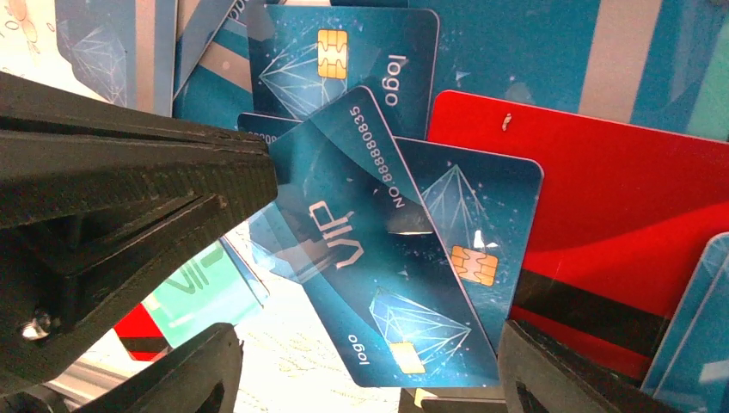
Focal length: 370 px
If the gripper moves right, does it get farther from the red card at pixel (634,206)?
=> nope
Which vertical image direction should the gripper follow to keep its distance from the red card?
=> down
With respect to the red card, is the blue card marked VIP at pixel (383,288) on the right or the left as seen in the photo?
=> left
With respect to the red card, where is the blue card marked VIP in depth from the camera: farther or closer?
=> farther
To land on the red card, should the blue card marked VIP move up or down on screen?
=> up
